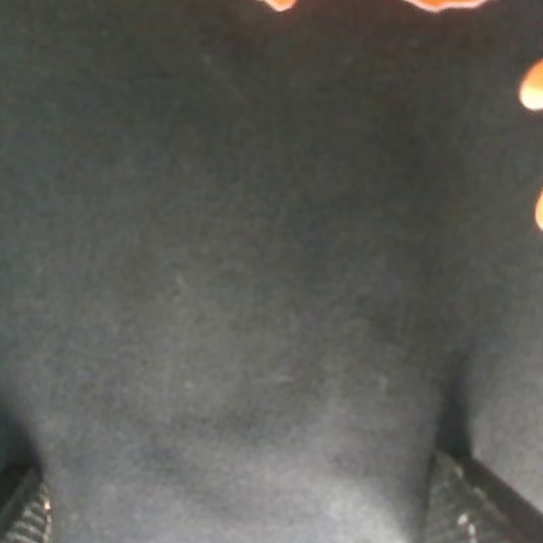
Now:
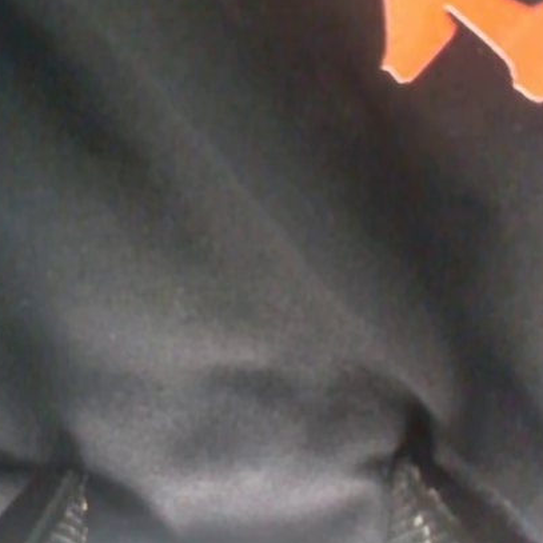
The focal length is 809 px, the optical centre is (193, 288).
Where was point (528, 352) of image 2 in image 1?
[469, 279]
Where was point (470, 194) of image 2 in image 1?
[379, 121]
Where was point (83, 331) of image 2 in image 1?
[2, 321]
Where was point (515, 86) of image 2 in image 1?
out of view
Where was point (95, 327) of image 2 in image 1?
[13, 315]
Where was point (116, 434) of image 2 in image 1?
[59, 418]
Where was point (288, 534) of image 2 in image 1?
[255, 491]
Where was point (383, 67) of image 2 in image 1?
out of view
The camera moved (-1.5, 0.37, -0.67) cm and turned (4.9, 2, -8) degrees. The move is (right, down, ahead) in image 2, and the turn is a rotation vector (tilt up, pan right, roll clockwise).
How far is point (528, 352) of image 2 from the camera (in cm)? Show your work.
In image 1: (469, 279)
Lens distortion: small
Without the rotation = (469, 279) rotated by (-4.9, -2, 8) degrees = (433, 384)
Disparity in x = 433 − 528 = -95 px
Pixels from centre = 433 − 193 = 240 px
Depth = (focal length × move right − pixels from centre × move ahead) ÷ disparity = (809 × (-1.5) − 240 × (-0.67)) ÷ (-95) = (-1213.5 − (-160.8)) ÷ (-95) = -1052.7 ÷ (-95) = 11.1 cm
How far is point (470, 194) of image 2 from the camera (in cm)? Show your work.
In image 1: (379, 121)
Lens distortion: small
Without the rotation = (379, 121) rotated by (-4.9, -2, 8) degrees = (364, 218)
Disparity in x = 364 − 470 = -106 px
Pixels from centre = 364 − 193 = 171 px
Depth = (focal length × move right − pixels from centre × move ahead) ÷ disparity = (809 × (-1.5) − 171 × (-0.67)) ÷ (-106) = (-1213.5 − (-114.57)) ÷ (-106) = -1098.93 ÷ (-106) = 10.4 cm
